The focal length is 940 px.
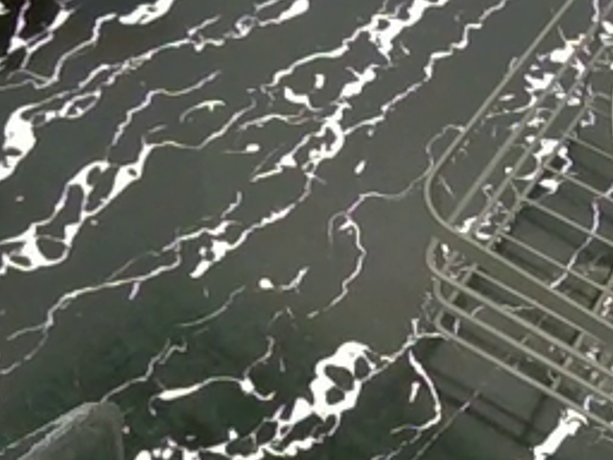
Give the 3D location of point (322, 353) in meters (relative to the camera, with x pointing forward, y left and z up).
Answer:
(0.444, -0.008, -0.059)

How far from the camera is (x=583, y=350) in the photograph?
457 millimetres

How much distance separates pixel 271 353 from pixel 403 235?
10.1cm

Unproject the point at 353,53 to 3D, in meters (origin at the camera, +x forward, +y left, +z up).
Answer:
(0.577, -0.029, 0.105)

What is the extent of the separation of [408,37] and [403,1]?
0.03m

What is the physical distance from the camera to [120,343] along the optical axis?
1.436ft

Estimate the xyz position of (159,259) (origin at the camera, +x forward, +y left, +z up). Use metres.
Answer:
(0.469, 0.071, -0.015)

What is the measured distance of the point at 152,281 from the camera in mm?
462

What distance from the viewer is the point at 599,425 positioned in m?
0.43

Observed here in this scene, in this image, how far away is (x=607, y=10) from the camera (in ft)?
2.02

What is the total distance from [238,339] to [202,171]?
0.11 metres

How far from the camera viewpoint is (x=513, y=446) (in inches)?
16.57

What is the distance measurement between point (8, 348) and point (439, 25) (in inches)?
13.07

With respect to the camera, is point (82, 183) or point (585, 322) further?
point (82, 183)

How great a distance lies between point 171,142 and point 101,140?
3.6 cm

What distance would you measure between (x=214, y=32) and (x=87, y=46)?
0.07 m

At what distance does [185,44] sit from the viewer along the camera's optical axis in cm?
56.7

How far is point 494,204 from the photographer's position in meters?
0.51

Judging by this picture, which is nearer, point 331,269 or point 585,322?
point 585,322

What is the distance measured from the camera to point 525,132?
0.55 meters

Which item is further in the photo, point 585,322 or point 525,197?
point 525,197
